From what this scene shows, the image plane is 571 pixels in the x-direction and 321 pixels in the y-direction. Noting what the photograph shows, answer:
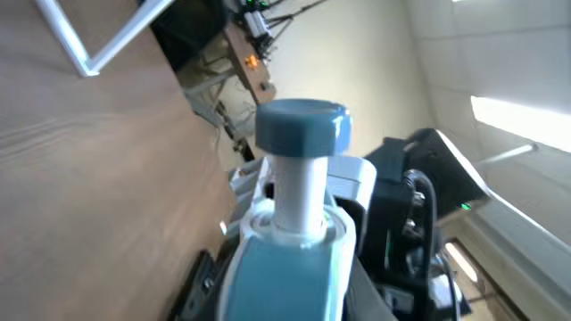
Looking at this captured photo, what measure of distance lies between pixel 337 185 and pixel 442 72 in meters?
3.602

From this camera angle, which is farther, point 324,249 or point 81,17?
point 81,17

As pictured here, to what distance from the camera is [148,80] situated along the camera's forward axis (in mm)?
692

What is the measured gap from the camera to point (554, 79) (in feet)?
6.707

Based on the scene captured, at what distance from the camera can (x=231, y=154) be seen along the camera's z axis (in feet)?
7.644

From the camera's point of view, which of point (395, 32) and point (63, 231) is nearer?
point (63, 231)

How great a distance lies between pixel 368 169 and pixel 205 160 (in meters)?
0.766

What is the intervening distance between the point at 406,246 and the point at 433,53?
356.8cm

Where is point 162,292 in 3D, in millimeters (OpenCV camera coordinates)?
(-196, 220, 485)

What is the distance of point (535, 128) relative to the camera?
2285 millimetres

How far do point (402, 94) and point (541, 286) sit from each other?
2.254 meters

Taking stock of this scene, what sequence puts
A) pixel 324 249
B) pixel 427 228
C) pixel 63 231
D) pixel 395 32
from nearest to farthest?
pixel 324 249 → pixel 427 228 → pixel 63 231 → pixel 395 32

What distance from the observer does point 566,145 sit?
2.108 meters

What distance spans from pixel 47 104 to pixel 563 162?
311.2cm

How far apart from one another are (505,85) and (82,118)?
3053 millimetres

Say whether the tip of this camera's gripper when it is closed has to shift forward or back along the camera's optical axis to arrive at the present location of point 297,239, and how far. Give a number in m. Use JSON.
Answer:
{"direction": "back", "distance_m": 0.027}

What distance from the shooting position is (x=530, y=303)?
100.67 inches

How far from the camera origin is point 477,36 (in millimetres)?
2499

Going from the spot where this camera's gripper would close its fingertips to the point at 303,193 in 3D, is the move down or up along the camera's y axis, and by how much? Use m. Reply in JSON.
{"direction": "up", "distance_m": 0.028}

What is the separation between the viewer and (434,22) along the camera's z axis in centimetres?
291.8

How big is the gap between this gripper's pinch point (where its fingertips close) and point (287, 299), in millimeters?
37

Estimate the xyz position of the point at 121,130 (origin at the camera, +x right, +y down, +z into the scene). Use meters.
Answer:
(-0.292, -0.057, 0.534)

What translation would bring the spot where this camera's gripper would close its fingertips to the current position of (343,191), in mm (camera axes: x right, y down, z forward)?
(26, -24, 19)

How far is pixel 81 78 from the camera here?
0.481 m

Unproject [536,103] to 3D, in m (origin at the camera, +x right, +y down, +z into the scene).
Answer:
(2.007, -0.450, 2.236)

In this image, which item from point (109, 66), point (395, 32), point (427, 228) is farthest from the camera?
point (395, 32)

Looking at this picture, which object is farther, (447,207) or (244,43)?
(244,43)
